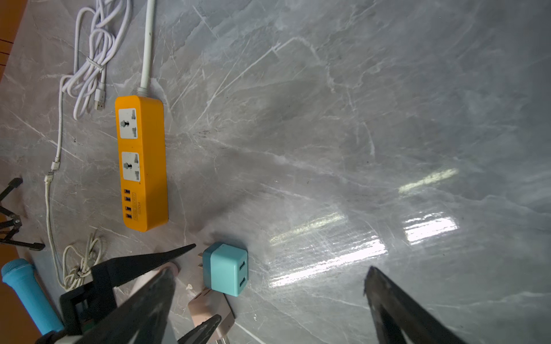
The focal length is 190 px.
Assuming the lens faces south, is the teal adapter east or west of the orange power strip?
Answer: west
If the image were rotated a full 360 degrees, which side would the orange power strip be on, right or left?
Answer: left
